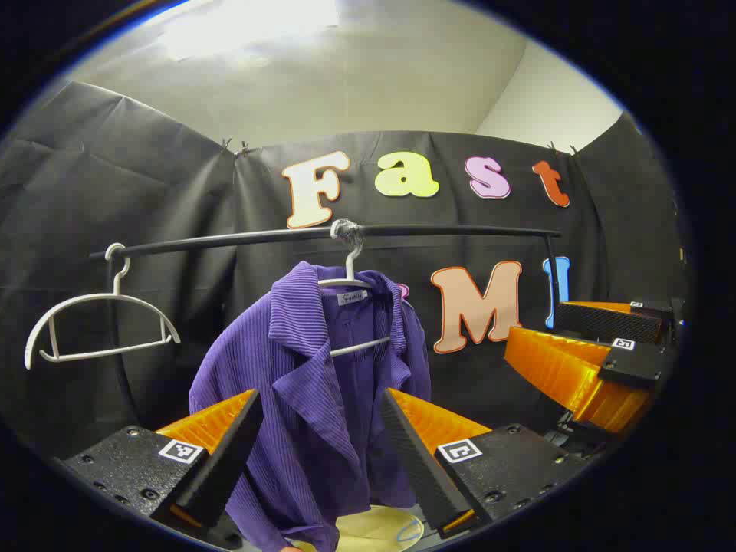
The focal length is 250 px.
Question: Between the black rail @ x=323, y=234 and the purple shirt @ x=323, y=390, what's closest to the camera?
Answer: purple shirt

Question: What depth does the camera see point x=402, y=399 at, in centimeters? Digits only.
Answer: 12.2

Question: From the camera's point of view, how much farther is point x=489, y=203 than point x=180, y=205, in centimeters? Digits only.
Answer: 18.0

Question: how far away is point x=251, y=145 from the camera in this shot
Measure in centimeters. Digits only.
Answer: 95.8

Question: For point x=231, y=138 and point x=505, y=237, how much farther from the camera is the first, in centimeters? Digits only.
Answer: 14.4

Question: Can you estimate how far point x=231, y=138 is from point x=338, y=171, in centimeters? Digits only.
Answer: 59.9

Question: distance camera point x=338, y=171
Measure in centimeters. Digits only.
Answer: 81.4

